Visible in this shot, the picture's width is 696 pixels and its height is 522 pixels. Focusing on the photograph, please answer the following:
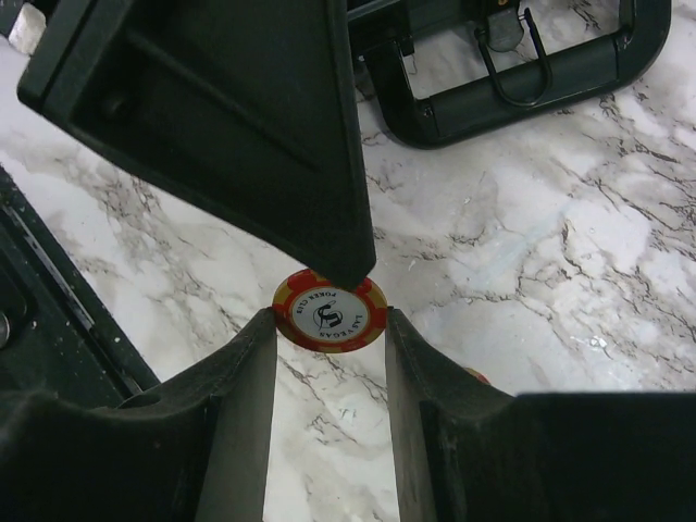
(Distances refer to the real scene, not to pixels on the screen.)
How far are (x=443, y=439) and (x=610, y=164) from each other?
21.9 centimetres

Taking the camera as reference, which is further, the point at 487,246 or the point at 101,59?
the point at 487,246

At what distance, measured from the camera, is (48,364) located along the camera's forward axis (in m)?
0.30

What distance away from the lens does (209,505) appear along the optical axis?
0.228 ft

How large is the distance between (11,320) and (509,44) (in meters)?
0.37

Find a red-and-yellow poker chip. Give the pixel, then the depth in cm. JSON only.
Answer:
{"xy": [327, 313], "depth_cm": 14.2}

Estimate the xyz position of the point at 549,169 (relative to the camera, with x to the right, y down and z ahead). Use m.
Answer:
(0.105, -0.050, 0.224)

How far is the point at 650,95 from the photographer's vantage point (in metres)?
0.21

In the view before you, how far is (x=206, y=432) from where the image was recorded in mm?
65

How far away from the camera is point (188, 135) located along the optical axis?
0.316ft

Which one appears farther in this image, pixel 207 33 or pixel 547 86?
pixel 547 86

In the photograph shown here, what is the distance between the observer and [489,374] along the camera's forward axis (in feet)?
0.75

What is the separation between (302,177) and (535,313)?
0.553ft

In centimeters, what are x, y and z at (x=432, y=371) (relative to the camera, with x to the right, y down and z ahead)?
(1.7, 2.2, 8.9)

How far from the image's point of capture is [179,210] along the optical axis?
28.0cm

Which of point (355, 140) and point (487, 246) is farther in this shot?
point (487, 246)

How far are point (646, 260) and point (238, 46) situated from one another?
215 millimetres

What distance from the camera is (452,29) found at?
237mm
